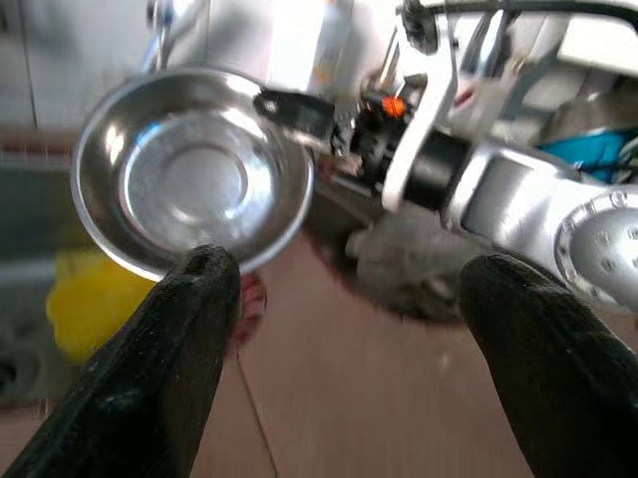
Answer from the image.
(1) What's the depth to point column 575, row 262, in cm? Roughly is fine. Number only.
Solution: 19
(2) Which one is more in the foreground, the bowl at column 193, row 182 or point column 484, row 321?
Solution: point column 484, row 321
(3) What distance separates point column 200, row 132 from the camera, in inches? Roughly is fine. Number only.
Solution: 11
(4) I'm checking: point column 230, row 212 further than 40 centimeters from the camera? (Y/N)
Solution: N
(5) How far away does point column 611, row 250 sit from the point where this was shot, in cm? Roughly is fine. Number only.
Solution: 18
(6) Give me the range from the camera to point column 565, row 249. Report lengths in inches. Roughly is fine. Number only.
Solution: 8
